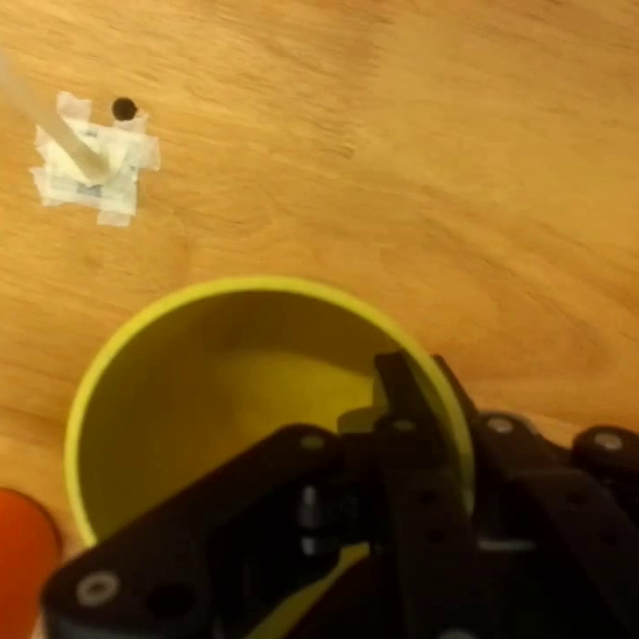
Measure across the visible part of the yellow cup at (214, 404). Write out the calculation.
Physical span ~ 8.8 cm
Endpoints: (69, 422), (443, 377)
Span in the image = sqrt((443 - 69)**2 + (422 - 377)**2) = 377 px
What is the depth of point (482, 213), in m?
0.259
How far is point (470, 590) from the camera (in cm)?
7.6
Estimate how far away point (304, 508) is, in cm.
11.7
